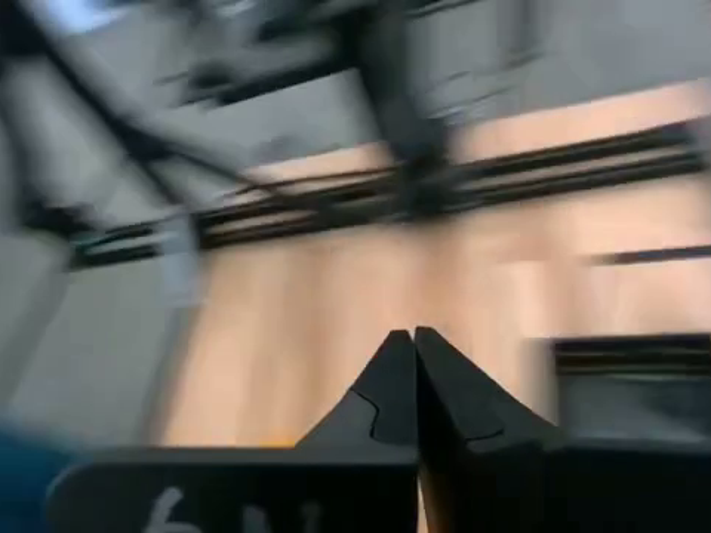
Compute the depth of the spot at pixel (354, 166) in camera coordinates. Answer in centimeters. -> 81.5 cm
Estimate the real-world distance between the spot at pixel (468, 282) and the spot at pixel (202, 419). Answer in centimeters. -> 39.0 cm
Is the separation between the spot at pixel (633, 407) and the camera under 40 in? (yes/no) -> yes
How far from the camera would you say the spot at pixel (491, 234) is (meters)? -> 0.658 m
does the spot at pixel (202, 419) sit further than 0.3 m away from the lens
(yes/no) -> yes
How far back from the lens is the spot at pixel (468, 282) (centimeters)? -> 62.3 cm
